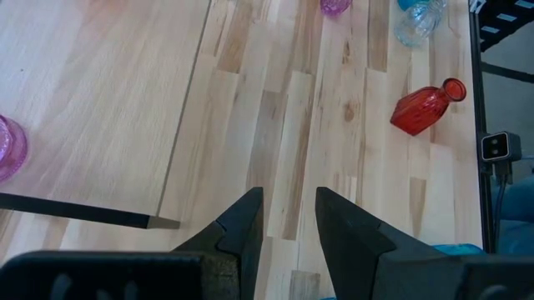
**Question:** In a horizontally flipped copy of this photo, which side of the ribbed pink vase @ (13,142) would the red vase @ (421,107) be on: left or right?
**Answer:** left

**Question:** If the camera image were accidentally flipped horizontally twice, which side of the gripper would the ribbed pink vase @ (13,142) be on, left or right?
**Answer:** left

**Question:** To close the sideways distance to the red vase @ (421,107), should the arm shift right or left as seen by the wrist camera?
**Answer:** right

